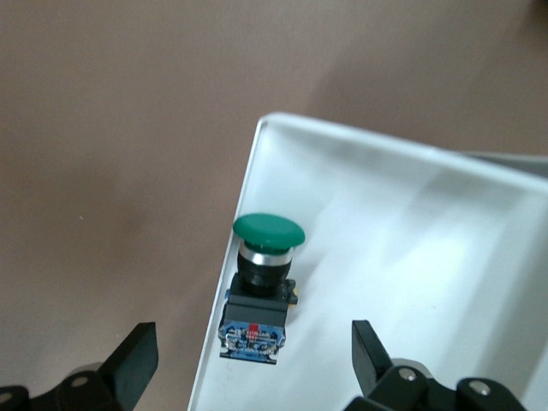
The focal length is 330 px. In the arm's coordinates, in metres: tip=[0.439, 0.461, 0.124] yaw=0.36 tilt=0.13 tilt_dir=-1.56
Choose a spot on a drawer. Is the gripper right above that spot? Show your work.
Drawer: at (412, 257)
Spot straight below the gripper: (257, 306)
Error right in the image ≈ 0.096 m
Error up in the image ≈ 0.015 m
Image right, in the arm's axes = (cos(yaw), sin(yaw)) = (cos(0.36), sin(0.36)) = (0.936, 0.352)
Image up, in the arm's axes = (-sin(yaw), cos(yaw)) = (-0.352, 0.936)
Move = error right * image right + error up * image up = 0.096 * (0.936, 0.352) + 0.015 * (-0.352, 0.936) = (0.085, 0.048) m
Target = tip + move = (0.439, 0.461) + (0.085, 0.048) = (0.524, 0.509) m
Distance to move = sqrt(0.085^2 + 0.048^2) = 0.098 m
Lined up (within 0.02 m)? 0.098 >= 0.02, so no
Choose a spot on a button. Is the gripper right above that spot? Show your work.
Button: at (261, 282)
Spot straight below the gripper: (257, 306)
Error right in the image ≈ 0.003 m
Error up in the image ≈ 0.014 m
Image right, in the arm's axes = (cos(yaw), sin(yaw)) = (cos(0.36), sin(0.36)) = (0.936, 0.352)
Image up, in the arm's axes = (-sin(yaw), cos(yaw)) = (-0.352, 0.936)
Move = error right * image right + error up * image up = 0.003 * (0.936, 0.352) + 0.014 * (-0.352, 0.936) = (-0.002, 0.014) m
Target = tip + move = (0.439, 0.461) + (-0.002, 0.014) = (0.437, 0.475) m
Distance to move = sqrt((-0.002)^2 + 0.014^2) = 0.014 m
Lined up (within 0.02 m)? 0.014 < 0.02, so yes
